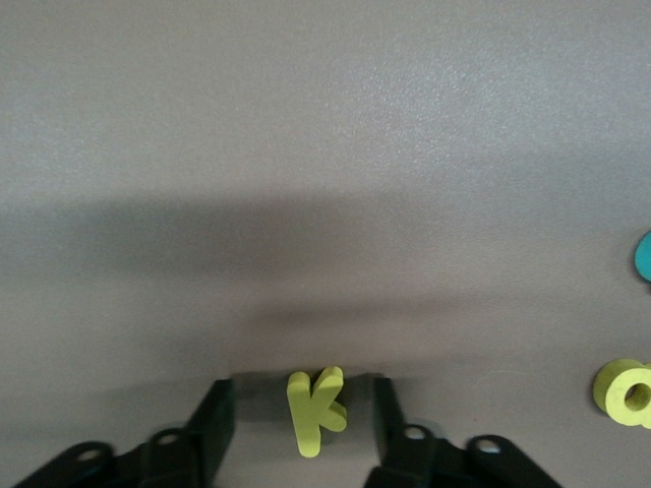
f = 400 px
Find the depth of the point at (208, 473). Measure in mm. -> It's roughly 126 mm from the lens.
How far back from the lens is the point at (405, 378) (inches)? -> Depth: 6.1 in.
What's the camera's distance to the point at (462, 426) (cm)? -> The point at (462, 426) sits about 16.0 cm away.
